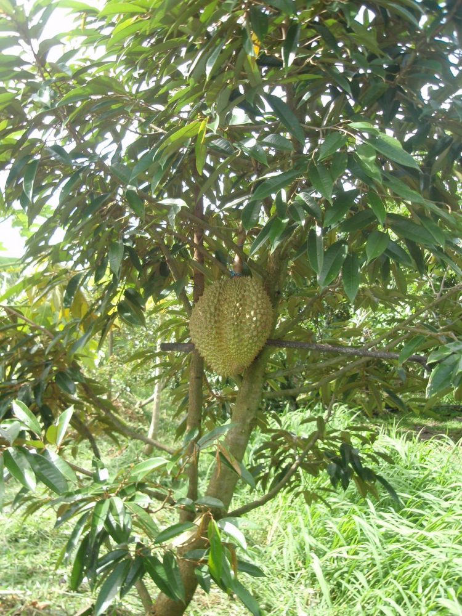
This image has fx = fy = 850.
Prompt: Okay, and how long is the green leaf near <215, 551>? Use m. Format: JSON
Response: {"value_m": 0.13}

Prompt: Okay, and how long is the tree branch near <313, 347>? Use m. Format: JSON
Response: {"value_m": 0.70}

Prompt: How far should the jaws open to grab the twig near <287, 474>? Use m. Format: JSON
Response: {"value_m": 0.02}

